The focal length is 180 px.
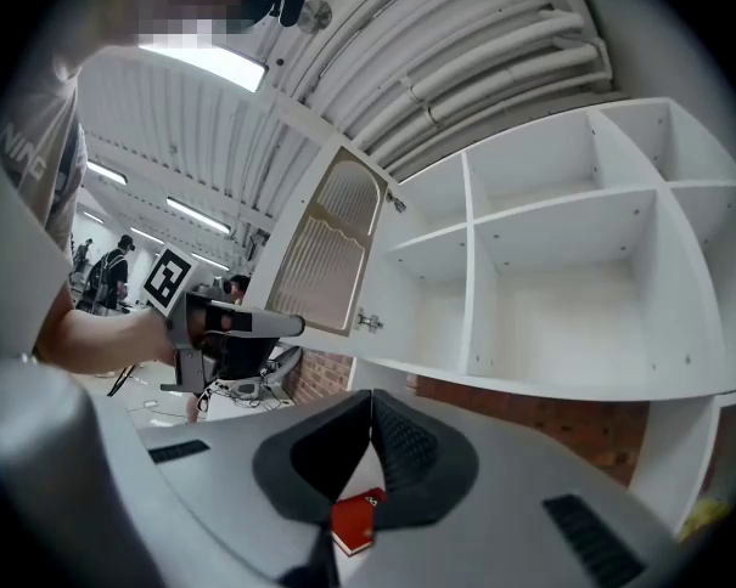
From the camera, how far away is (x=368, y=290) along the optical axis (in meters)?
0.51

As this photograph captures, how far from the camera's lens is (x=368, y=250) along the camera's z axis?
522 millimetres

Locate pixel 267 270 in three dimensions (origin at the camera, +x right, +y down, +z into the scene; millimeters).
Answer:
(-205, -49, 346)

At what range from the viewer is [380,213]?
0.57m

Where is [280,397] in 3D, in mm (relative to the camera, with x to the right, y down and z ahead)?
(-694, 816, 1250)

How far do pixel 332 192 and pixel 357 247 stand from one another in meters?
0.17

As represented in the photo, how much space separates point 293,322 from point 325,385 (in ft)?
3.37

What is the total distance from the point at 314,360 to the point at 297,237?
1.09 metres

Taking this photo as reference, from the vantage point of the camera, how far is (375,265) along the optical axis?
0.54 metres

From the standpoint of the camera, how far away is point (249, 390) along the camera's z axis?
1039 millimetres

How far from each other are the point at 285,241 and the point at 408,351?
495 mm

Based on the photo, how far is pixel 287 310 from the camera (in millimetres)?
365

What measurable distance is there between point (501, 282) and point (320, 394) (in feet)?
3.71

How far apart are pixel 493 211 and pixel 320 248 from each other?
1.935ft

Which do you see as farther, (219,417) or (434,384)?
(219,417)

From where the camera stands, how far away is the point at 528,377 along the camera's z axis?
0.34 meters

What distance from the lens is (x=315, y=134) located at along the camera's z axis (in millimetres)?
1168

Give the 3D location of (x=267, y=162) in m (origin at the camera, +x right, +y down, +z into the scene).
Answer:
(-1.128, -1.485, 1.667)

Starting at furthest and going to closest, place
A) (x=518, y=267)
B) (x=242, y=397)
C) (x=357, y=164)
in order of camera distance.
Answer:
(x=242, y=397)
(x=357, y=164)
(x=518, y=267)

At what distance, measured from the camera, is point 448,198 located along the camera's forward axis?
63.4 cm

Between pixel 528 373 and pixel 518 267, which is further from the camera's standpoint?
pixel 518 267

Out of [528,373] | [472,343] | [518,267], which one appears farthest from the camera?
[518,267]

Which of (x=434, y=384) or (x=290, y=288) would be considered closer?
(x=290, y=288)
